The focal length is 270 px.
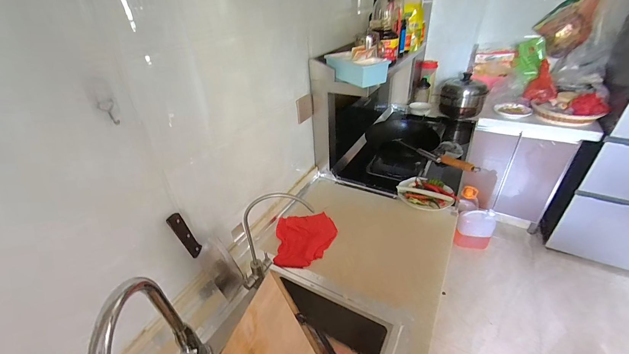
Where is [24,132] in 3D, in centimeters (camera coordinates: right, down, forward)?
(-44.5, -6.8, 42.0)

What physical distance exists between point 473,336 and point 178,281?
1.36 metres

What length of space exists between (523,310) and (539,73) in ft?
4.42

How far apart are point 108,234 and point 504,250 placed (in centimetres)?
190.4

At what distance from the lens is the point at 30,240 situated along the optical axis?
0.46 meters

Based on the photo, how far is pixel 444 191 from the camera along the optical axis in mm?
997

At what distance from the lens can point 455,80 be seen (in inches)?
60.61

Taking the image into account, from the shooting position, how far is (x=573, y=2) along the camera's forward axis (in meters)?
1.52

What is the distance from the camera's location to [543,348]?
129.8 cm

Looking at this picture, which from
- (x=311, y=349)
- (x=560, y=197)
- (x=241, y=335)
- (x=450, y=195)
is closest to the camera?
(x=311, y=349)

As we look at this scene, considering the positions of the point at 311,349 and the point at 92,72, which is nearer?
the point at 311,349

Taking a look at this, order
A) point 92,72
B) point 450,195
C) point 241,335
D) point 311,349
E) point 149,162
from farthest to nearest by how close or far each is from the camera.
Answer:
point 450,195
point 149,162
point 241,335
point 92,72
point 311,349

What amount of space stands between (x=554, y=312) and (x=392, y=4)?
5.478 feet

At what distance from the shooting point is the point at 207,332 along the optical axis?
70.2 cm

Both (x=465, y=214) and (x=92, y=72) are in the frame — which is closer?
(x=92, y=72)

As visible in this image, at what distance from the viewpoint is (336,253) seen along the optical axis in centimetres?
87.6

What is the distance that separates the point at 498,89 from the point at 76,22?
185.7 cm

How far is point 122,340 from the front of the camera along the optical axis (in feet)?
2.03

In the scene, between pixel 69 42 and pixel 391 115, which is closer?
pixel 69 42

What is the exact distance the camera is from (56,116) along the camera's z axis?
1.444 ft

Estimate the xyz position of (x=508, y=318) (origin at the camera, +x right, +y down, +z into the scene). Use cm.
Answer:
(98.0, 71.2, 138.0)

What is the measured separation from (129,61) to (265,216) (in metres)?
0.59

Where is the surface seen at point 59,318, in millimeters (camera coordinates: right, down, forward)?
(-475, 264, 510)
